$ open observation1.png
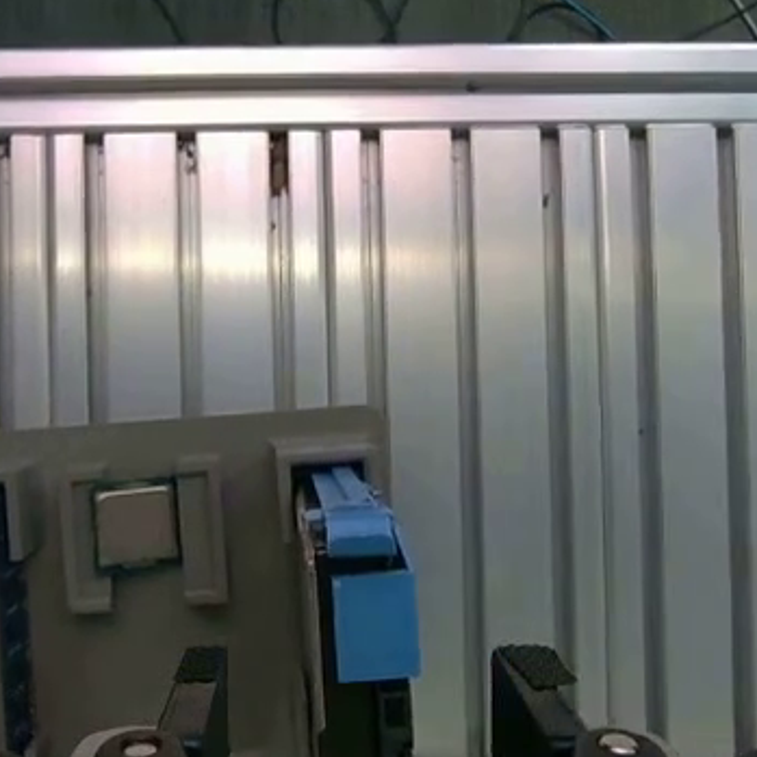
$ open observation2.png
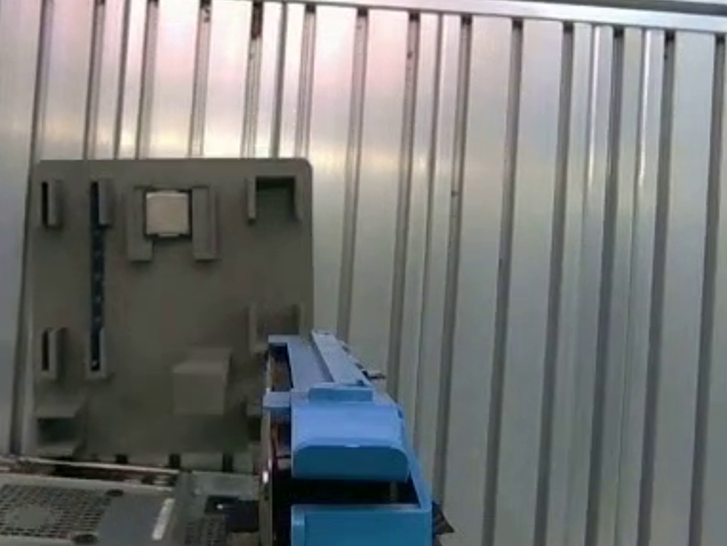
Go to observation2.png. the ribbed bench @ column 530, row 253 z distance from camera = 57.5 cm
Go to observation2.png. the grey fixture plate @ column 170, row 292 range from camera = 56.0 cm
